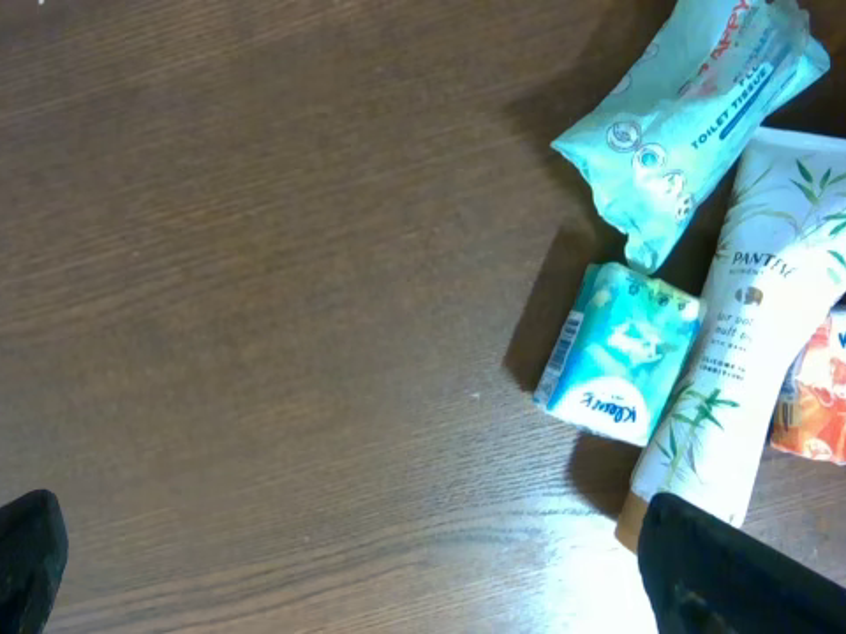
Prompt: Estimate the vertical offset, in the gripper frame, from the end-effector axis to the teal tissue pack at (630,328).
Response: The up/down move of the end effector in its own frame that lines it up with the teal tissue pack at (630,328) is 0.043 metres down.

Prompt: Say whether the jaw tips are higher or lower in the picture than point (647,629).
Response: The jaw tips are higher in the picture.

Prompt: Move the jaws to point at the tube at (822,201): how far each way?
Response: Slide 0.206 metres to the right and 0.014 metres up.

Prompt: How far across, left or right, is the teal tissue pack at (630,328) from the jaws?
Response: Estimate: 0.129 metres to the right.

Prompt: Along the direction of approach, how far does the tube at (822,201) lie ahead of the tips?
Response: About 0.174 metres.

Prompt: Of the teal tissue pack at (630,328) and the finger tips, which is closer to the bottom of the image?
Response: The finger tips are closer to the bottom edge than the teal tissue pack at (630,328).

